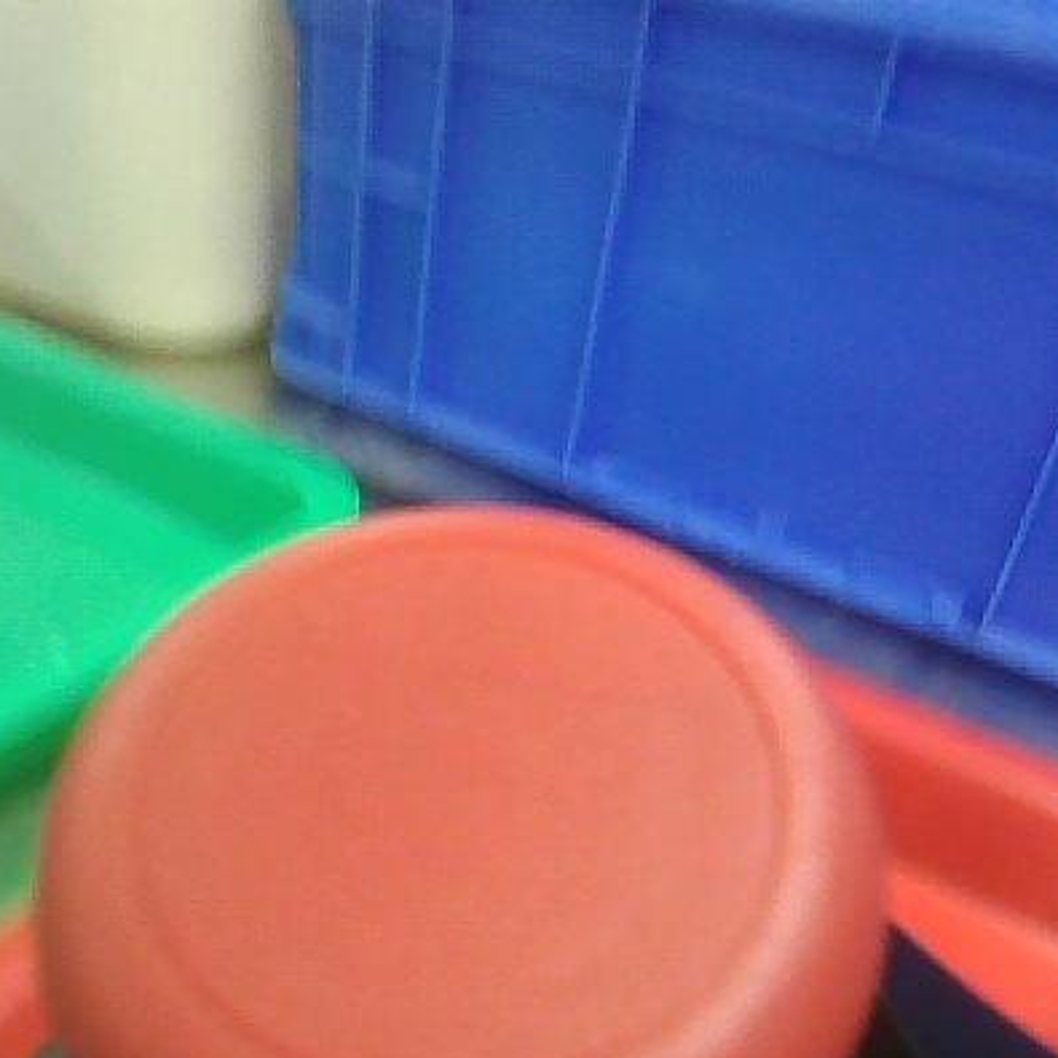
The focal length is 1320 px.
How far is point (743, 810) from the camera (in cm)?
7.4
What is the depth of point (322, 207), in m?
0.44
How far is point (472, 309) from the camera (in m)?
0.42
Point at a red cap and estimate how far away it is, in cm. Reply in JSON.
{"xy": [464, 890], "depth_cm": 7.1}
